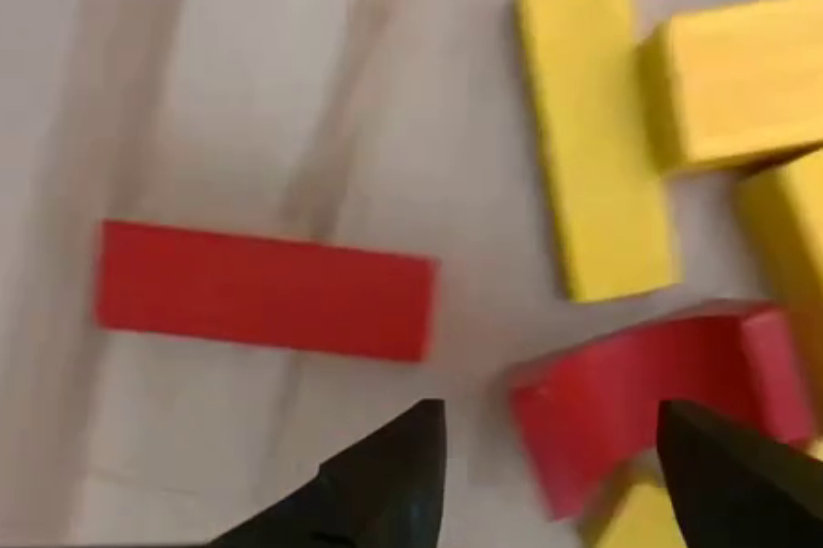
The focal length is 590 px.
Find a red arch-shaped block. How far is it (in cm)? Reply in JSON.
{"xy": [617, 393], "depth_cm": 13.4}
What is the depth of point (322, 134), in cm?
14.5
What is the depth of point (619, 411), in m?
0.135
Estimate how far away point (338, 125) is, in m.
0.145
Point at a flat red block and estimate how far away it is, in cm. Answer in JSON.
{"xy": [260, 291], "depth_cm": 13.2}
